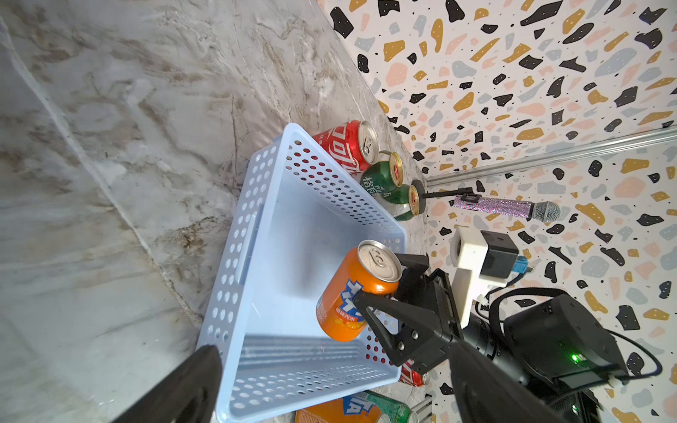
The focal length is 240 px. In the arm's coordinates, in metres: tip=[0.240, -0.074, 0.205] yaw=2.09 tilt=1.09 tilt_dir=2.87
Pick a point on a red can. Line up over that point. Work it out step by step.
Red can: pixel (349, 141)
Where the gripper would land: (156, 312)
Gap right in the picture ≈ 0.143 m
Gap up in the picture ≈ 0.178 m
Picture right, in the arm's axes = (cos(yaw), sin(yaw)) = (cos(2.09), sin(2.09)) = (-0.496, 0.868)
Picture up, in the arm's axes = (-sin(yaw), cos(yaw)) = (-0.868, -0.496)
Move = gap right * picture right + gap up * picture up = 0.143 * (-0.496, 0.868) + 0.178 * (-0.868, -0.496) = (-0.225, 0.036) m
New position = tip + move = (0.240, -0.074) + (-0.225, 0.036) = (0.015, -0.038) m
Length of the move = sqrt((-0.225)^2 + 0.036^2) = 0.228 m
Lined up already (within 0.02 m)? 0.228 >= 0.02, so no
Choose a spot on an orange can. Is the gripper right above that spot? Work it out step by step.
Orange can: pixel (370, 269)
Where the gripper would land: (156, 312)
Gap right in the picture ≈ 0.131 m
Gap up in the picture ≈ 0.033 m
Picture right, in the arm's axes = (cos(yaw), sin(yaw)) = (cos(2.09), sin(2.09)) = (-0.496, 0.868)
Picture up, in the arm's axes = (-sin(yaw), cos(yaw)) = (-0.868, -0.496)
Move = gap right * picture right + gap up * picture up = 0.131 * (-0.496, 0.868) + 0.033 * (-0.868, -0.496) = (-0.094, 0.097) m
New position = tip + move = (0.240, -0.074) + (-0.094, 0.097) = (0.146, 0.023) m
Length of the move = sqrt((-0.094)^2 + 0.097^2) = 0.135 m
Lined up (within 0.02 m)? 0.135 >= 0.02, so no
